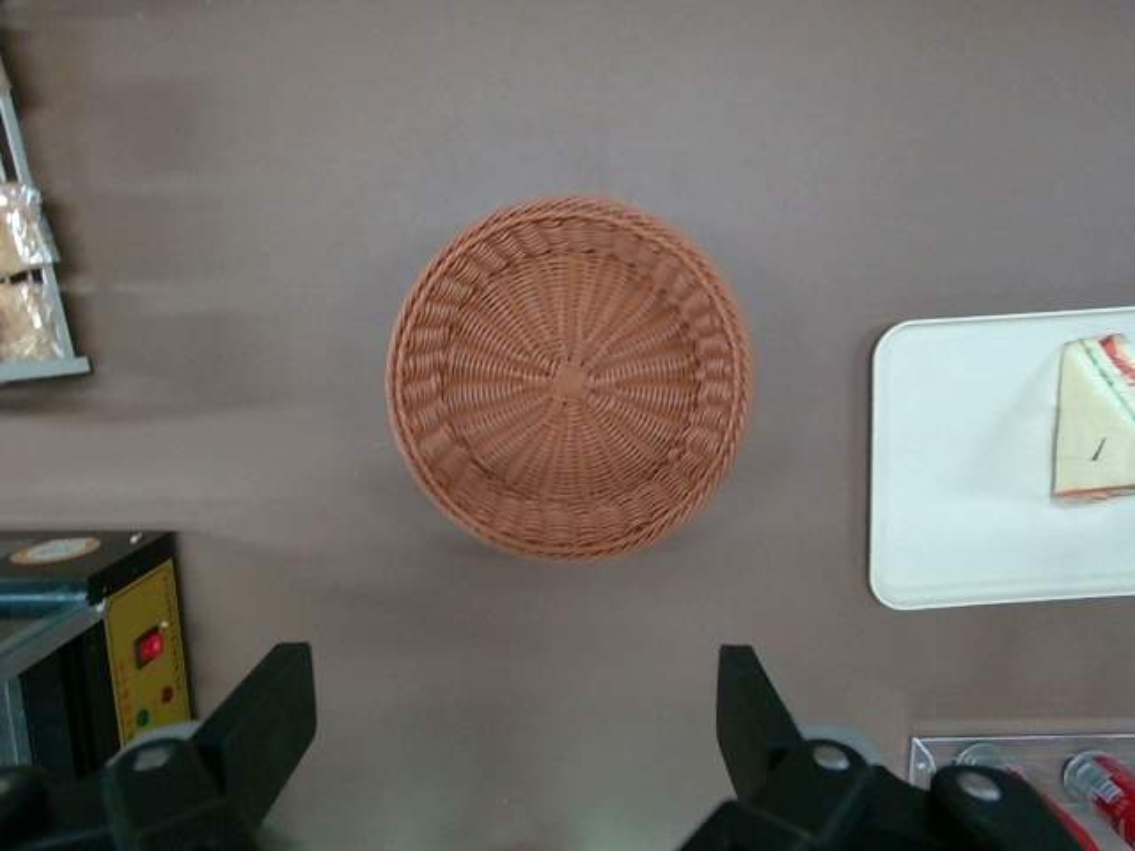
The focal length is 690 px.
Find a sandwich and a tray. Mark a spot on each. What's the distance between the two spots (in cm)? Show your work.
Sandwich: at (1095, 417), depth ≈ 57.3 cm
Tray: at (956, 477), depth ≈ 61.7 cm
Difference in the image plane ≈ 10.6 cm
Depth difference = 61.7 − 57.3 = 4.4 cm
Distance = √(difference in the image plane² + depth difference²) = √(10.6² + 4.4²) = 11.5 cm
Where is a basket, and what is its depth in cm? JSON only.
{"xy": [568, 376], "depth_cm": 58.8}
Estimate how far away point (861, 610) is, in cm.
64.0
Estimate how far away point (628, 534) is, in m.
0.575
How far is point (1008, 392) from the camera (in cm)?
60.3
